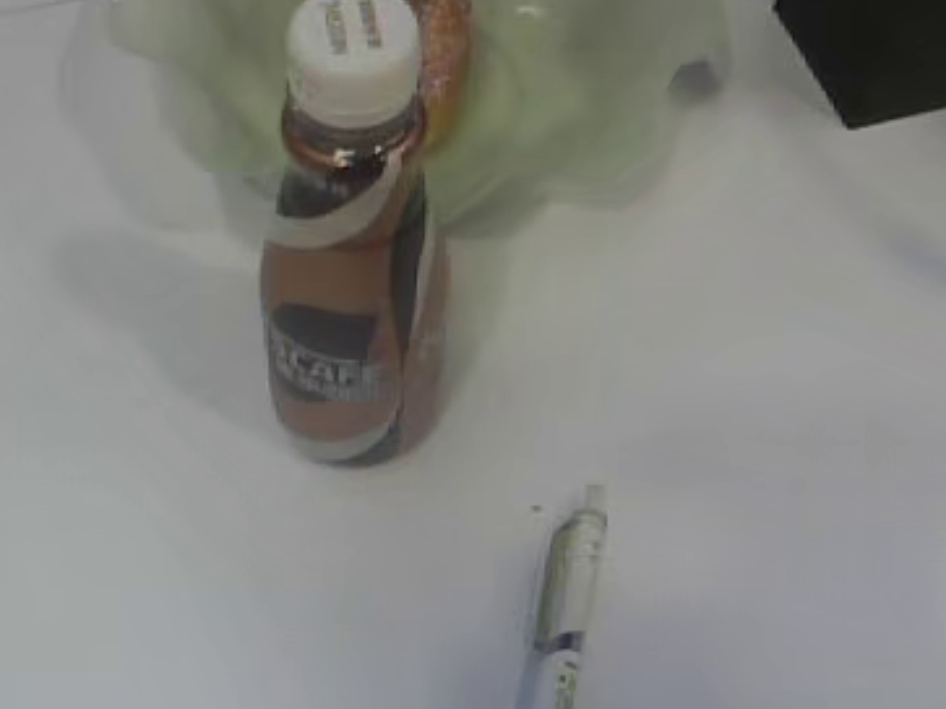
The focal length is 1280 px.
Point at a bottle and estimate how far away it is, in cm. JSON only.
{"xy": [355, 259], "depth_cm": 34.4}
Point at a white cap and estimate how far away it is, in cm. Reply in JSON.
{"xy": [355, 50], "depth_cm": 29.9}
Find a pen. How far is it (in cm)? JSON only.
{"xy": [577, 546], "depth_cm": 40.6}
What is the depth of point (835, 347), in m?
0.446
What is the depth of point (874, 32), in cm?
46.3
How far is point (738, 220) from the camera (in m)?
0.475
